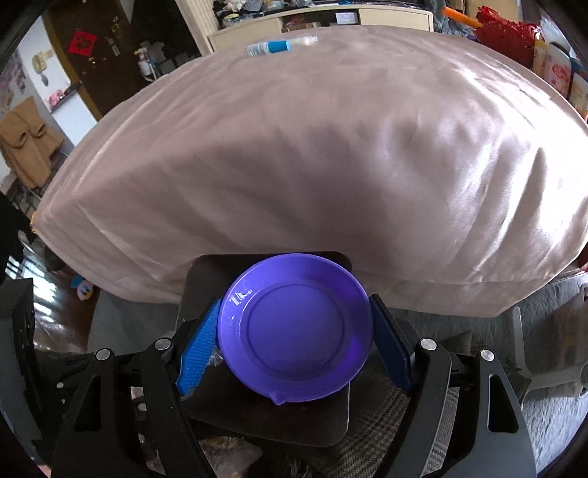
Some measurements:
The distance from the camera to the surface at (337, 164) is 4 inches.
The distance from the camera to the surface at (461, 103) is 3 inches.
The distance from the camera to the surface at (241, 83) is 6 inches.
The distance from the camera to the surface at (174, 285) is 12 inches.
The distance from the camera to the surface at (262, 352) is 4 inches.
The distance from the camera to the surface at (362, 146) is 4 inches.
